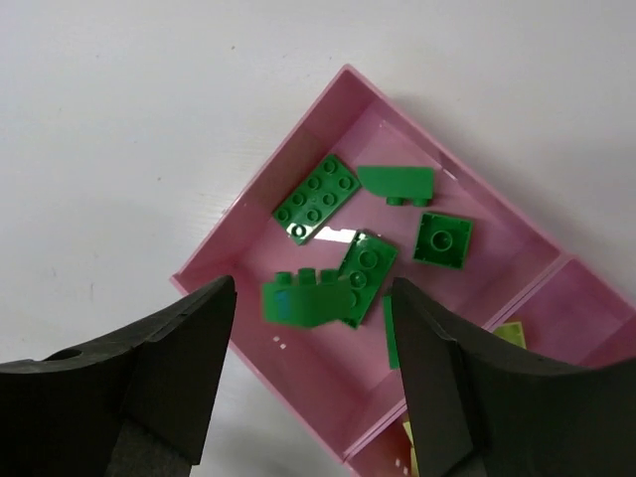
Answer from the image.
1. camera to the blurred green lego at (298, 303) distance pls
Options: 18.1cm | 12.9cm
18.1cm
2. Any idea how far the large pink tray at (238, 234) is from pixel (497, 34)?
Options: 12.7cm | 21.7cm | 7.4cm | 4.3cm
21.7cm
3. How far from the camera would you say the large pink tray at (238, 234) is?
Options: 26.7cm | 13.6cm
26.7cm
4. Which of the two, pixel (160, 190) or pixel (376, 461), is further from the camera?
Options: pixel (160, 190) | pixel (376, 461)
pixel (160, 190)
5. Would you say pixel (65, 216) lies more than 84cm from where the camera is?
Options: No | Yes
No
